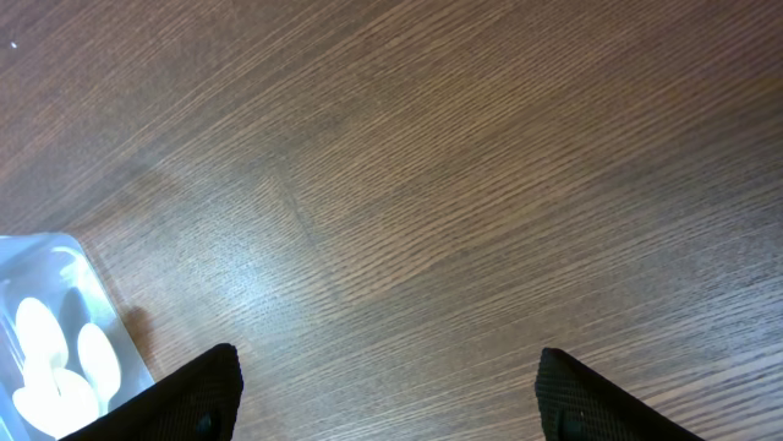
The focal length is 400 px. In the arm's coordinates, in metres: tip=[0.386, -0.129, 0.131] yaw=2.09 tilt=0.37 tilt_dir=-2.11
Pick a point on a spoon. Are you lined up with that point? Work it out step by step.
Spoon: at (99, 360)
Where the gripper would land: (434, 253)
Gap right in the image: about -0.231 m
Gap up in the image: about -0.086 m
Image right, in the arm's axes = (cos(yaw), sin(yaw)) = (cos(2.09), sin(2.09)) = (-0.496, 0.868)
Image up, in the arm's axes = (-sin(yaw), cos(yaw)) = (-0.868, -0.496)
Move = gap right * image right + gap up * image up = -0.231 * (-0.496, 0.868) + (-0.086) * (-0.868, -0.496) = (0.189, -0.158) m
Goal = tip + move = (0.386, -0.129) + (0.189, -0.158) = (0.575, -0.287) m
Length of the move = sqrt(0.189^2 + (-0.158)^2) = 0.246 m
Lined up (within 0.02 m)? 0.246 >= 0.02, so no
